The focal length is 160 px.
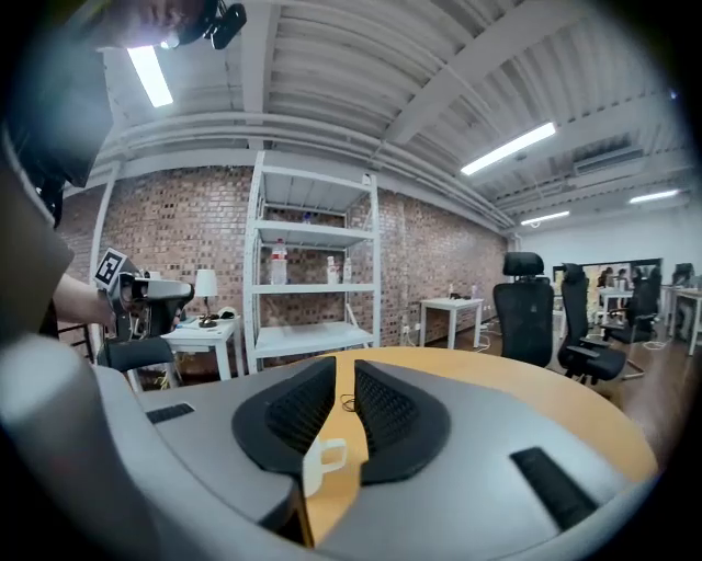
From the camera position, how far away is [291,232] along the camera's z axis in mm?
1108

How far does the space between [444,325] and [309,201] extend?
261.5 cm

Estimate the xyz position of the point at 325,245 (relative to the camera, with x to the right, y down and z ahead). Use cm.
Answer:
(-25.5, -34.8, 166.1)

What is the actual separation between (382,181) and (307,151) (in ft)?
3.350

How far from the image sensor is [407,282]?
2.146 metres

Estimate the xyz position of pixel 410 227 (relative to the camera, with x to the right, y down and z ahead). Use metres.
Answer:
(0.844, -0.738, 2.184)

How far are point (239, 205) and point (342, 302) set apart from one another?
1499mm

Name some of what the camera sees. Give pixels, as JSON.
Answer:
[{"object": "cup", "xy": [321, 460]}]

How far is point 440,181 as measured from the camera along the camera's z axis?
198.0cm

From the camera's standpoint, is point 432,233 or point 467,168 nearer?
point 467,168

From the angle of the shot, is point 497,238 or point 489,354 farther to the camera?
point 497,238

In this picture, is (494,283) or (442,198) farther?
(494,283)

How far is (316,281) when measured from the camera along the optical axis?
169.9cm

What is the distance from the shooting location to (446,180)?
2029 millimetres

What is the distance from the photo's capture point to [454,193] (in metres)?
2.195

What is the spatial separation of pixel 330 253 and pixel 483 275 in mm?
3198

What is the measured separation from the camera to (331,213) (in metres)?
1.708

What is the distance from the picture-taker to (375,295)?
128.1 centimetres
